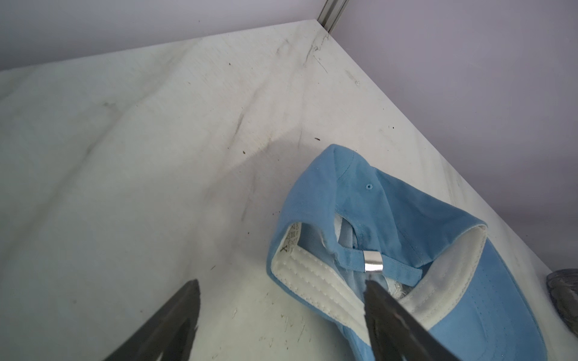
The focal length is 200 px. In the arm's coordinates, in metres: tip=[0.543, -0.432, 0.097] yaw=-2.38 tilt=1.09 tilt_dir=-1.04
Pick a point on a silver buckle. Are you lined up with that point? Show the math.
Silver buckle: at (372, 263)
Where the gripper would land, going straight down: (247, 301)
Gap right in the picture ≈ 0.117 m
Gap up in the picture ≈ 0.032 m
Picture right, in the arm's axes = (cos(yaw), sin(yaw)) = (cos(-2.38), sin(-2.38)) = (-0.724, -0.690)
Picture up, in the arm's axes = (-sin(yaw), cos(yaw)) = (0.690, -0.724)
Move = gap right × picture right + gap up × picture up = 0.117 × (-0.724, -0.690) + 0.032 × (0.690, -0.724) = (-0.063, -0.104) m
Goal = tip + move = (0.543, -0.432) + (-0.063, -0.104) = (0.480, -0.536) m
Length of the move = √((-0.063)² + (-0.104)²) = 0.122 m
Lined up (within 0.02 m)? 0.122 ≥ 0.02, so no
